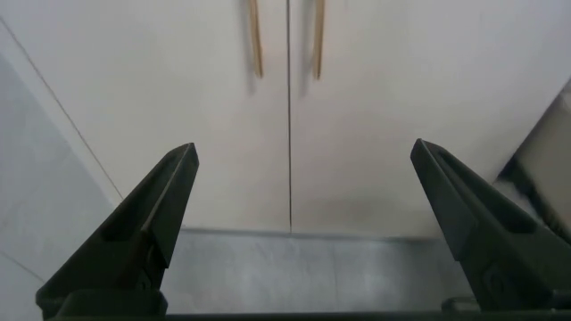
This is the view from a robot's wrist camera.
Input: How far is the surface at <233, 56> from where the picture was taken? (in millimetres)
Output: It's about 390 millimetres away.
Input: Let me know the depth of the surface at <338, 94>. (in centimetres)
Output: Maybe 42.1 centimetres.
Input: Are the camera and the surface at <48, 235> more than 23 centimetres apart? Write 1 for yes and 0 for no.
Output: 1
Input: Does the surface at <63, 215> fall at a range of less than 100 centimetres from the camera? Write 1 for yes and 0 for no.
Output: 1
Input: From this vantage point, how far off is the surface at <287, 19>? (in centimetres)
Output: About 35.2 centimetres.
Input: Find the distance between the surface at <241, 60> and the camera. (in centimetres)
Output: Roughly 39.2 centimetres from the viewpoint.
